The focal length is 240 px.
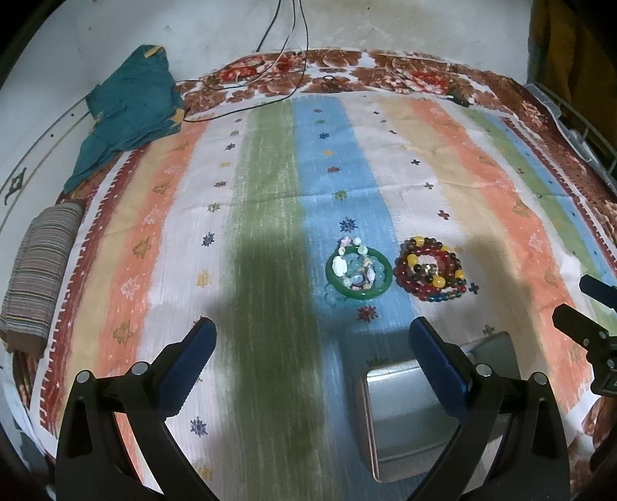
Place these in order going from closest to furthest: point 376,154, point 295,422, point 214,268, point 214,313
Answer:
point 295,422
point 214,313
point 214,268
point 376,154

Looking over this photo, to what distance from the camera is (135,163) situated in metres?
0.453

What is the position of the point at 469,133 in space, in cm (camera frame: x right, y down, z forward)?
(39.3, -30.1, 43.9)

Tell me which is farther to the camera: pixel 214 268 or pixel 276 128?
pixel 276 128

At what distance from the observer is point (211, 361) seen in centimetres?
21.4

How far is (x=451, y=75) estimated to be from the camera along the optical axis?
599 mm

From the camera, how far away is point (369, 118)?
18.25 inches

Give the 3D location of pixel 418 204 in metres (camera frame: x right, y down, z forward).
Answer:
(0.154, -0.073, 0.315)

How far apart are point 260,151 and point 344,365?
0.383m

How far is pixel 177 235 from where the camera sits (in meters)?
0.310

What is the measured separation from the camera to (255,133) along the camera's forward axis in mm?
448

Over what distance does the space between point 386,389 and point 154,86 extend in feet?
3.331

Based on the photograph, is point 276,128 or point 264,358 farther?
point 276,128

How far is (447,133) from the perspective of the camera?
1.421 feet

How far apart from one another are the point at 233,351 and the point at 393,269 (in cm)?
20.3

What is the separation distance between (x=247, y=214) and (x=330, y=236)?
4.83 inches

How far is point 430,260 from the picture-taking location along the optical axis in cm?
27.0
